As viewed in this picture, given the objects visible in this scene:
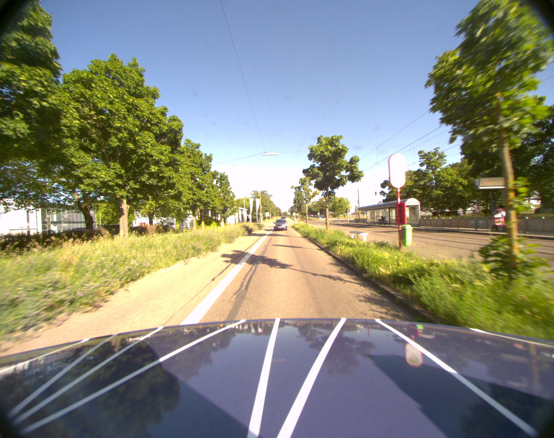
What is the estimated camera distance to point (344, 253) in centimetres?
733

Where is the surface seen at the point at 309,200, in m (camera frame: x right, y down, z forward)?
(3.94, -2.50, 24.15)

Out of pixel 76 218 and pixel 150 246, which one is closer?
pixel 150 246

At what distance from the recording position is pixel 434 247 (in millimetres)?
9224

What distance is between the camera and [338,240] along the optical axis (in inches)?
414

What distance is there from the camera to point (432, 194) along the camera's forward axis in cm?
3282

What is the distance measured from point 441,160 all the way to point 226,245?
1582 inches

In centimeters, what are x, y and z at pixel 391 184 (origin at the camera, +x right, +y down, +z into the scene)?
(386, -124, 664)

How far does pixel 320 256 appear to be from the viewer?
8473 millimetres

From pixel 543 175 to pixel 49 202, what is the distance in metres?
56.1

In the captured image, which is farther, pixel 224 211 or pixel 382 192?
pixel 382 192

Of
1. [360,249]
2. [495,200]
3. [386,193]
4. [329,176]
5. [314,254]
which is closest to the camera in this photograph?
[360,249]

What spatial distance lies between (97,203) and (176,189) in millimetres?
21665

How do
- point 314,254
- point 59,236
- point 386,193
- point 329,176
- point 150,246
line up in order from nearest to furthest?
point 150,246
point 314,254
point 329,176
point 59,236
point 386,193

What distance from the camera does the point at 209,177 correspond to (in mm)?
25466

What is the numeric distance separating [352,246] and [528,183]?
29243 mm

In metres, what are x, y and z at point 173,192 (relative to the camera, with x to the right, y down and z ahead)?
(-8.18, -2.26, 15.17)

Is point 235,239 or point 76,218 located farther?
point 76,218

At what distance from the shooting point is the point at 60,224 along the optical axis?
153 ft

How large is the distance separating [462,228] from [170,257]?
20.1 meters

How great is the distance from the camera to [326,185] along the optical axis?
43.6 ft

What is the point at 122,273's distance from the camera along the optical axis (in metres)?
4.42

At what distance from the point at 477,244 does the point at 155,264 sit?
13.9m
